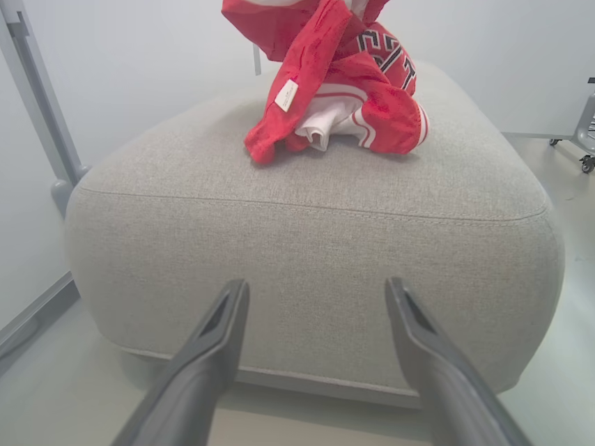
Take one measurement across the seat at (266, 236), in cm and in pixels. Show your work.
Physical span ≈ 52.1 cm
Edge pixels: (65, 242), (560, 229)
Span in pixels = √((560 − 65)² + (242 − 229)²) = 495 px
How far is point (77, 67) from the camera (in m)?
0.622
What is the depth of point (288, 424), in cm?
49.3
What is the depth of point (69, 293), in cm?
69.6
